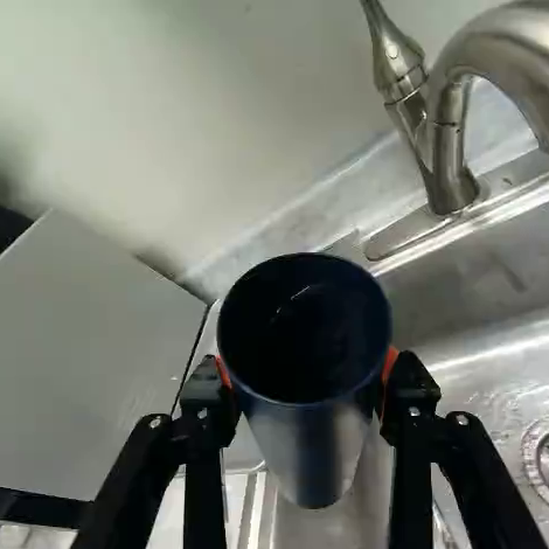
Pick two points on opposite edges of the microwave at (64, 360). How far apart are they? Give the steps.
Real size ≈ 41.2 cm
Endpoints: (64, 213), (64, 527)
Apparent size = 527 − 213 = 314 px
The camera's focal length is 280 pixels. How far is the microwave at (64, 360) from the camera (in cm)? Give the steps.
Depth = focal length × real size ÷ apparent size = 280 × 41.2 ÷ 314 = 36.7 cm
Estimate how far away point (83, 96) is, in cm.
36.8
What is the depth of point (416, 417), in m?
0.12
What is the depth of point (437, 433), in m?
0.12
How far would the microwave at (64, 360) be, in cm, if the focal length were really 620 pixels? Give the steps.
Depth = focal length × real size ÷ apparent size = 620 × 41.2 ÷ 314 = 81.4 cm
